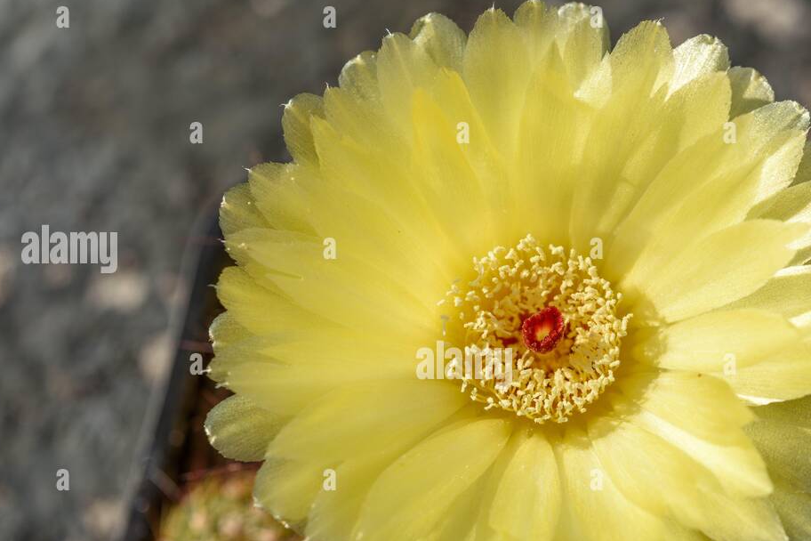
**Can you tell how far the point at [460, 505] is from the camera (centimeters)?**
12.3 cm.

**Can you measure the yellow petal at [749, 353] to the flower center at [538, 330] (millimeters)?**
22 mm.

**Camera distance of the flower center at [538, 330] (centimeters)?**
13.5 cm.

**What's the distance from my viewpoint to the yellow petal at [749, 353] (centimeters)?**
11.8 cm.

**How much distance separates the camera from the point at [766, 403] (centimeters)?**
12.0 cm.

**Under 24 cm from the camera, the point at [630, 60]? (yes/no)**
Yes.

